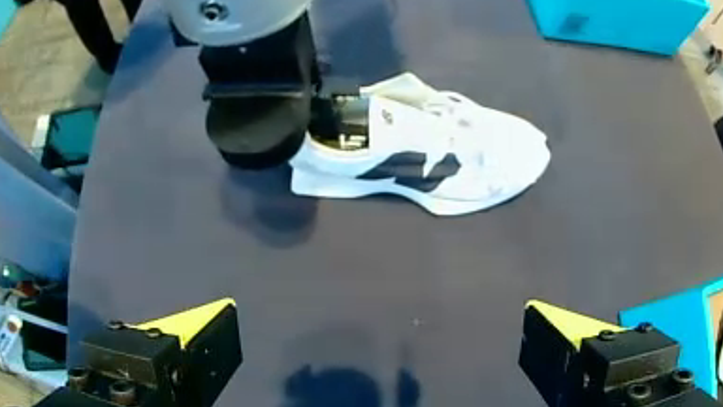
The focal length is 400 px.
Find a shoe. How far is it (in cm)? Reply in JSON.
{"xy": [458, 157], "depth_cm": 38.0}
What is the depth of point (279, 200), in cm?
41.6
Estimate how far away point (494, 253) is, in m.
0.410
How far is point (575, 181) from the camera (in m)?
0.455
